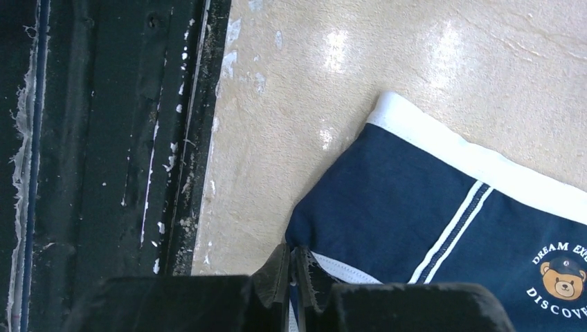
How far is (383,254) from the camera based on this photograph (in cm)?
14.8

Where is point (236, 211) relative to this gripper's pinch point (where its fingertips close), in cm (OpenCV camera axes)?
(-2.9, -1.5, 0.3)

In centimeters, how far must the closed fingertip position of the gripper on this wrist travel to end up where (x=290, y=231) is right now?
0.6

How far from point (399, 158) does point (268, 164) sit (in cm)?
6.3

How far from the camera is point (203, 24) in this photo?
0.433 ft

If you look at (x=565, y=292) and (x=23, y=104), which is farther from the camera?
(x=565, y=292)

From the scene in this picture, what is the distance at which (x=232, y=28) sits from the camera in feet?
0.44

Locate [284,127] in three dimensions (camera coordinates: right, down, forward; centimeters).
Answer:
(-0.7, -2.0, 14.3)

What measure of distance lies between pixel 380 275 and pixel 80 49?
172 millimetres

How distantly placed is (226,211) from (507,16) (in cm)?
16.2

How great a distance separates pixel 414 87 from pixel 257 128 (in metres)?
0.08

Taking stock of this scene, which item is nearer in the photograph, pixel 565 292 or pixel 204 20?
pixel 204 20

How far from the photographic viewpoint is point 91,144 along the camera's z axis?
0.14m

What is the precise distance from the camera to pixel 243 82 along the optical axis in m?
0.14

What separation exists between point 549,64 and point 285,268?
156 mm

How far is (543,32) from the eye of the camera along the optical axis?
140 mm

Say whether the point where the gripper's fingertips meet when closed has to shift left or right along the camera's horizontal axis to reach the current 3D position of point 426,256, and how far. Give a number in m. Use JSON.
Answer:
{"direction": "right", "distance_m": 0.066}

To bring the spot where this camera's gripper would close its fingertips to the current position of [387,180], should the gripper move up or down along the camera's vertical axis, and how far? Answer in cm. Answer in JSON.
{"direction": "up", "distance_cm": 3.1}

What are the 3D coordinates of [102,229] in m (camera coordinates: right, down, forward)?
(-0.095, 0.029, 0.144)

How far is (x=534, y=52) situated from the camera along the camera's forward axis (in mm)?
141

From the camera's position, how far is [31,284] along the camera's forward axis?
14.5cm

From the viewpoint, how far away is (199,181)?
146mm

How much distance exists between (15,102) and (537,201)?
24.9cm

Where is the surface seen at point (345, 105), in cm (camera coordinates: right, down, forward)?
(2.2, -3.1, 14.2)
